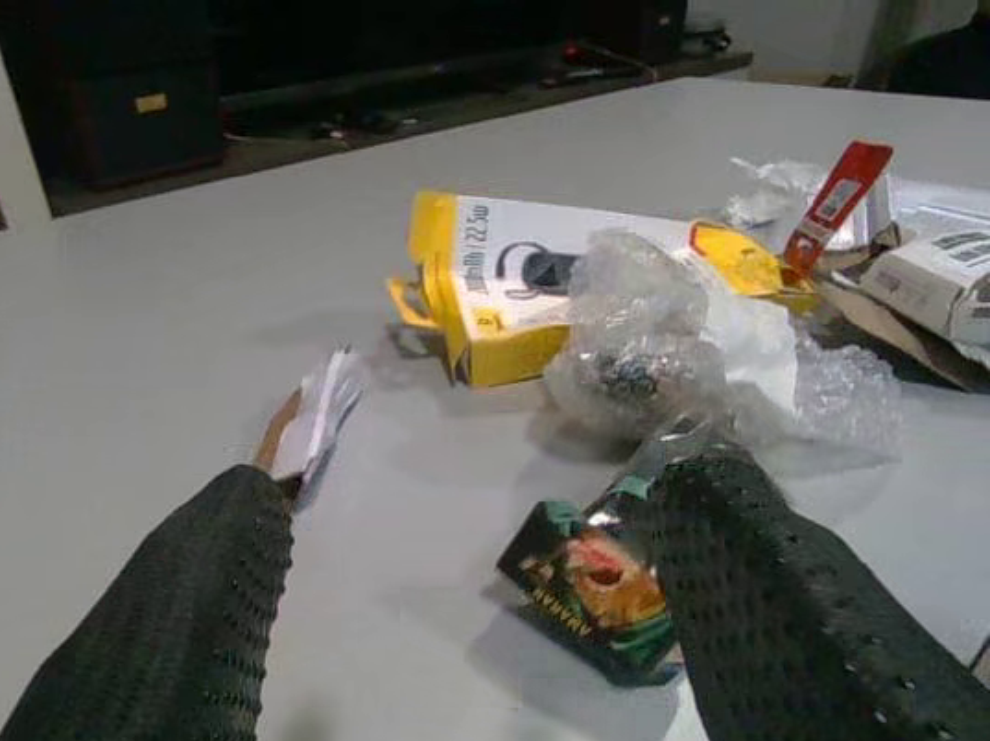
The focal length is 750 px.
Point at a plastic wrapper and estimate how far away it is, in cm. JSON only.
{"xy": [664, 345], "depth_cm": 27.2}
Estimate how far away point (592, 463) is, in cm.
31.2
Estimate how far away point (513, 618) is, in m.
0.24
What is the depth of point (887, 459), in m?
0.31
